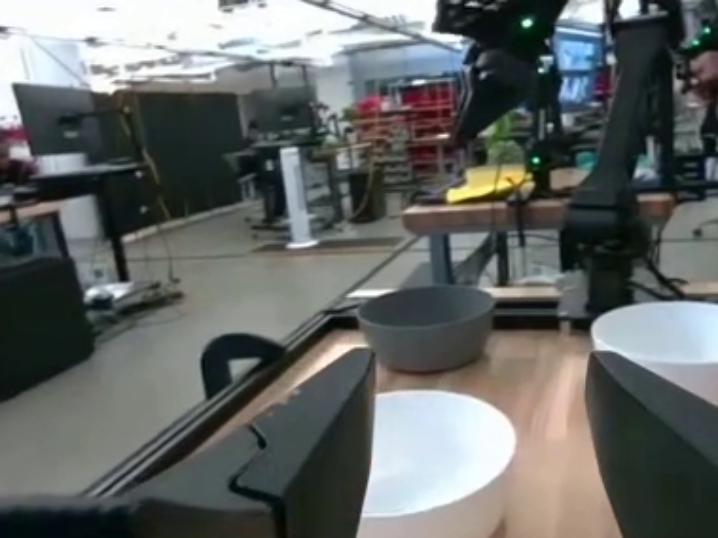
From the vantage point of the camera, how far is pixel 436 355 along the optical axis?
0.664 metres

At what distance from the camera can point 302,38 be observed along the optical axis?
217.61 inches

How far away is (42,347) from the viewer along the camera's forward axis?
3.551m

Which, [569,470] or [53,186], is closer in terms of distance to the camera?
[569,470]

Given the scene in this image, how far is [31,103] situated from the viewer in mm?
4006

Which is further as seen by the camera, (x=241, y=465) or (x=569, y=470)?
(x=569, y=470)

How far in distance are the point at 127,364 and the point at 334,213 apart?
2893mm

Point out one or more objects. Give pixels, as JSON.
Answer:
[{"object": "grey bowl", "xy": [427, 324]}]

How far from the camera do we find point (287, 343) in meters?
0.774

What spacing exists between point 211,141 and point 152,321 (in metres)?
2.155

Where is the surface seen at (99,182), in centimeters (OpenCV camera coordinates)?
(-164.9, -55.4, 417.6)

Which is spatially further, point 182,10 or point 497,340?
point 182,10

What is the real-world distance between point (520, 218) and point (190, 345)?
100.71 inches

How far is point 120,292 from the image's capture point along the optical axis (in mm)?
4528

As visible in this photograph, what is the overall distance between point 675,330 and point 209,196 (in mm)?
5662

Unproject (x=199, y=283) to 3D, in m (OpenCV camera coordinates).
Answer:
(-1.308, 0.120, 5.338)

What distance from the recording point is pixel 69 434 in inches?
111.37

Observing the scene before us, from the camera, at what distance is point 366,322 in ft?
2.278
